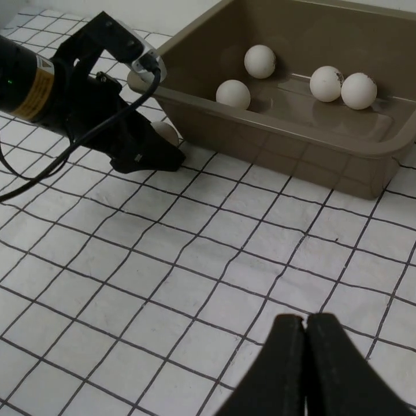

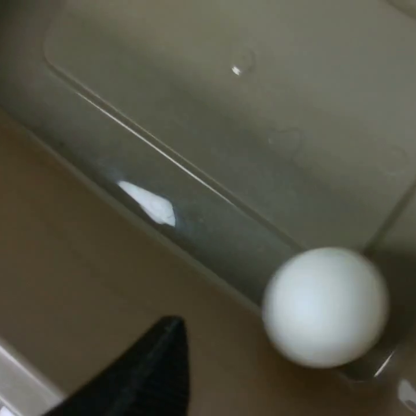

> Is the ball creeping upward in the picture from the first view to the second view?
No.
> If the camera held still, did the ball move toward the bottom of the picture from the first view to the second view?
Yes.
